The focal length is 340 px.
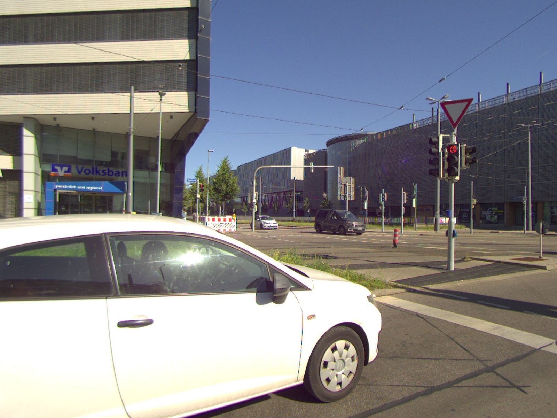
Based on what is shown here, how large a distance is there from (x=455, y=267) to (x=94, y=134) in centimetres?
3184

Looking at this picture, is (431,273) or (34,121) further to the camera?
(34,121)

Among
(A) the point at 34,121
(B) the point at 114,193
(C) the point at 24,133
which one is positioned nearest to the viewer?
(C) the point at 24,133

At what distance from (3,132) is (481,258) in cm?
3498

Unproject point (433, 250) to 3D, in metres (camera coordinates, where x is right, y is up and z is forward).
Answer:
(5.83, -1.52, 12.72)

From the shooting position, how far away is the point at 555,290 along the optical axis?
6.59 meters

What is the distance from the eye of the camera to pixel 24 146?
27.2 m

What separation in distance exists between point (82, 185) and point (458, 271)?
28988 millimetres

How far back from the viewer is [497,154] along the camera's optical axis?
62.3m

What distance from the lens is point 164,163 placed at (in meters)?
37.5

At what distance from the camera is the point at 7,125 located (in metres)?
28.7

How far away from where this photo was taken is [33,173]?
90.8 ft

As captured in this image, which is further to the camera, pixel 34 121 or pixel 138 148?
pixel 138 148

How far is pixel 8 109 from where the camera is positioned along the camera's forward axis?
2646 cm

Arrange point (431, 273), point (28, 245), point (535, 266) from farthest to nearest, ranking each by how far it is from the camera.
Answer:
point (535, 266) → point (431, 273) → point (28, 245)

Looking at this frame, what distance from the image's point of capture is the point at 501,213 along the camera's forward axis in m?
61.8

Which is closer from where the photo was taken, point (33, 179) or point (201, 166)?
point (33, 179)

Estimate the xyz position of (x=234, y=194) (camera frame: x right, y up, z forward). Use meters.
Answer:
(-4.62, 1.47, 35.95)

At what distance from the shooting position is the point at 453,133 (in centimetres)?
904

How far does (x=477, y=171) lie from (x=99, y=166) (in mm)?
64722

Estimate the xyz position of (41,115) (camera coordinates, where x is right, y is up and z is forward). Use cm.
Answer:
(-1841, 701, 2713)

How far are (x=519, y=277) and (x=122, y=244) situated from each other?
345 inches

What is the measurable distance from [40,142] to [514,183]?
68583 mm
